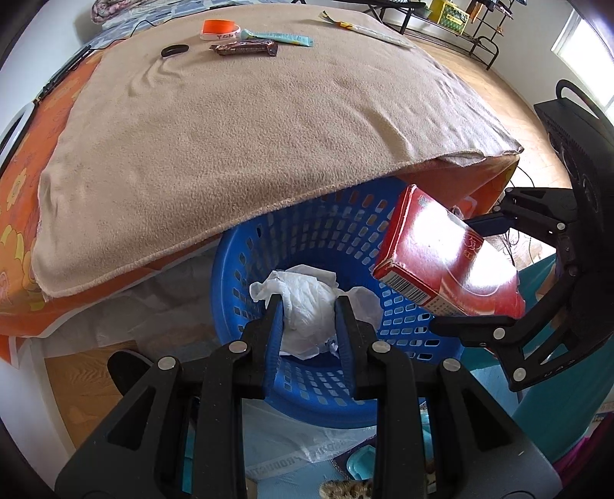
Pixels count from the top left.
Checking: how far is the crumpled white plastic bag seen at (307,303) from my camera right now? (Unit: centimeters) Roughly 11cm.
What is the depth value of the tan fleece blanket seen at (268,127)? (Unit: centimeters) Around 17cm.
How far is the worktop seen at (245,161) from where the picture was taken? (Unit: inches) The camera is 6in from the worktop seen at (245,161).
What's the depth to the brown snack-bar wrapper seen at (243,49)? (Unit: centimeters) Looks like 20cm.
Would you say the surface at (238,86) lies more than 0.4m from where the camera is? no
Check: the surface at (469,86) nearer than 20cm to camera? no
